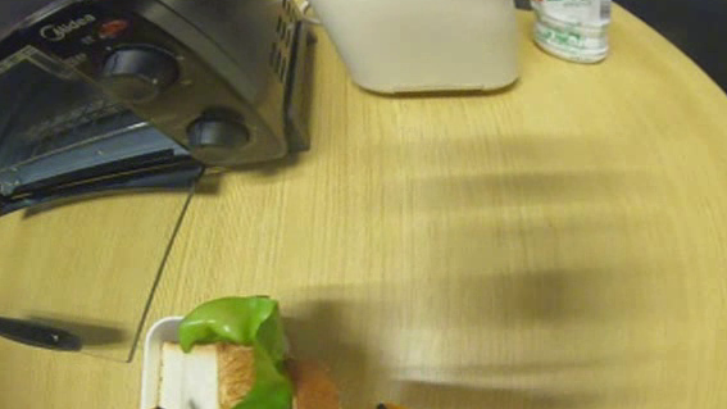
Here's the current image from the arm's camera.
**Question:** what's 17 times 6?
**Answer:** 17 times 6 is 102.

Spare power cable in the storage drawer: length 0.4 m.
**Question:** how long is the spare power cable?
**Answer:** The spare power cable is 0.4 m long.

**Question:** Estimate the camera's range to the toaster oven at 117,96. Answer in a sentence.
**Answer:** The toaster oven at 117,96 is at a depth of 17.5 cm.

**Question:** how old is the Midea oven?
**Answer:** can't tell from the photo

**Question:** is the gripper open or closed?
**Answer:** can't tell, its fingers aren't clearly visible

**Question:** Camera distance of the surface at 113,364? Answer in a sentence.
**Answer:** In this image, the depth of the surface at 113,364 is roughly 23.7 cm.

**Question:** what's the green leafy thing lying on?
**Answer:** the bread in the white container

